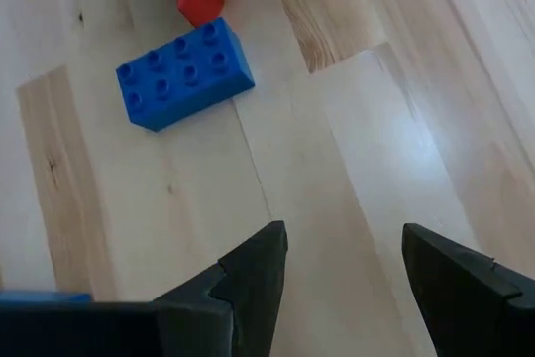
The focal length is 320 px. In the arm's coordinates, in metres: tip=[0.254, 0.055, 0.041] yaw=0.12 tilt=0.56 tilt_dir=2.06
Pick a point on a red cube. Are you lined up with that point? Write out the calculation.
Red cube: at (199, 18)
Spot straight below the gripper: (359, 234)
Gap right in the image ~ -0.084 m
Gap up in the image ~ 0.115 m
Image right, in the arm's axes = (cos(yaw), sin(yaw)) = (cos(0.12), sin(0.12)) = (0.993, 0.120)
Image up, in the arm's axes = (-sin(yaw), cos(yaw)) = (-0.120, 0.993)
Move = gap right * image right + gap up * image up = -0.084 * (0.993, 0.120) + 0.115 * (-0.120, 0.993) = (-0.097, 0.104) m
New position = tip + move = (0.254, 0.055) + (-0.097, 0.104) = (0.157, 0.159) m
Distance to move = sqrt((-0.097)**2 + 0.104**2) = 0.142 m
Lined up (within 0.02 m)? 0.142 >= 0.02, so no
